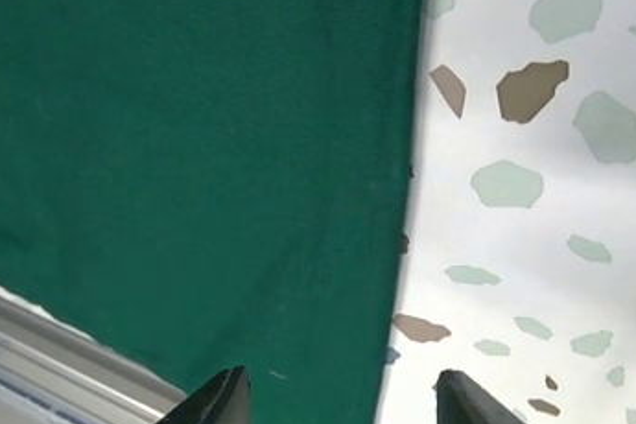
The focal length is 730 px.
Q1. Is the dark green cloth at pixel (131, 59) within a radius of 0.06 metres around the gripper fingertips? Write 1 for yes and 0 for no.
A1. 0

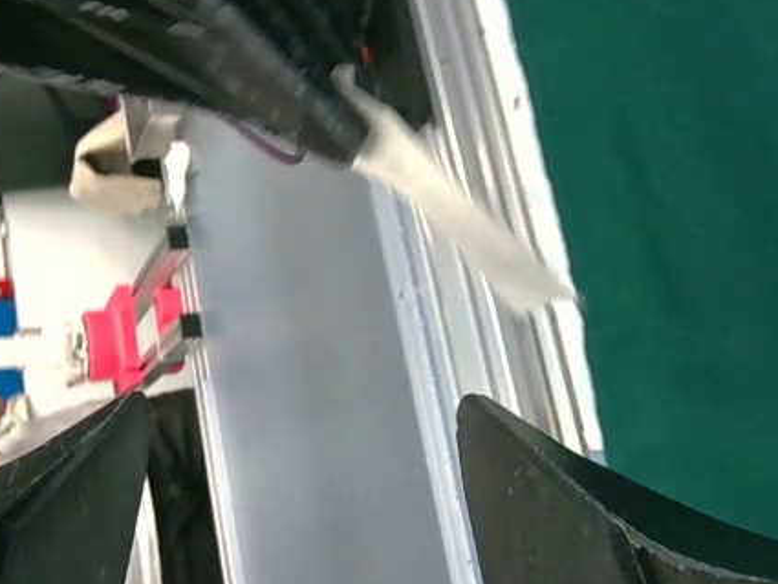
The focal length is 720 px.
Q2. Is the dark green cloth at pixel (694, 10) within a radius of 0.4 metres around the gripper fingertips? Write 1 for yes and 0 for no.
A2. 1

